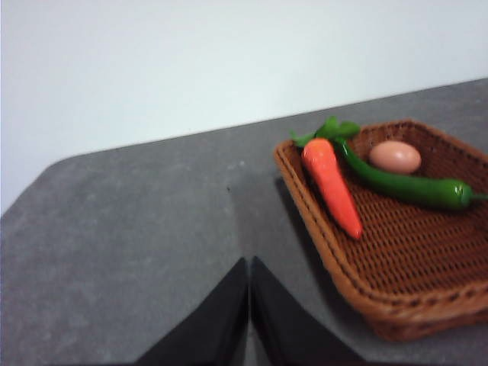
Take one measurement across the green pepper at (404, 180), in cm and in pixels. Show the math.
Actual span ≈ 14.2 cm
Opposite edges: (345, 159), (469, 204)
Span in the image = √((469 − 345)² + (204 − 159)²) = 132 px
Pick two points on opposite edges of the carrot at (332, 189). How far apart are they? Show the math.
Actual span ≈ 2.7 cm
Opposite edges: (321, 194), (345, 184)
Span in the image = √((345 − 321)² + (194 − 184)²) = 26 px
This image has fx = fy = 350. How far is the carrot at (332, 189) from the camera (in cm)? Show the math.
Distance from the camera = focal length × actual span / span in the image = 350 × 2.7 / 26 = 36.3 cm
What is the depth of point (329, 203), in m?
0.359
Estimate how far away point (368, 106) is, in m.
0.730
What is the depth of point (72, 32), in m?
0.622
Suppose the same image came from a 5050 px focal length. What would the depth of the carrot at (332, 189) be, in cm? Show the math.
Distance from the camera = focal length × actual span / span in the image = 5050 × 2.7 / 26 = 524.4 cm
